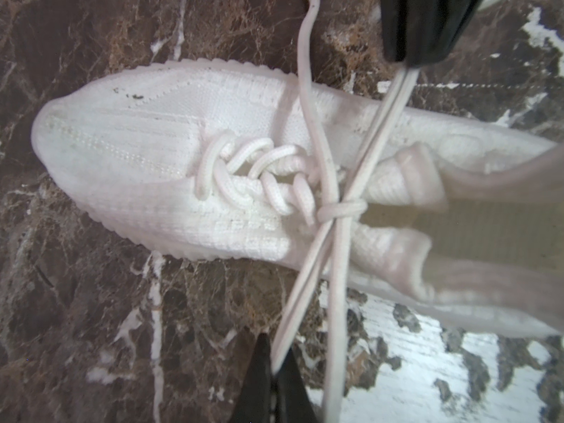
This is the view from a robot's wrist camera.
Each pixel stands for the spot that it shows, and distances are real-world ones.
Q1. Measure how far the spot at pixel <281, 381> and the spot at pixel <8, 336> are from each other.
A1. ~17.0cm

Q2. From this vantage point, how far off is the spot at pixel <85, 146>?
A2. Roughly 10.8cm from the viewpoint.

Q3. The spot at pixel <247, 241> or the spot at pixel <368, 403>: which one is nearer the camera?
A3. Pretty sure it's the spot at pixel <247, 241>.

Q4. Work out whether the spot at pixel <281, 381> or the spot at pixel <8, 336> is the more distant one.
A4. The farther one is the spot at pixel <8, 336>.

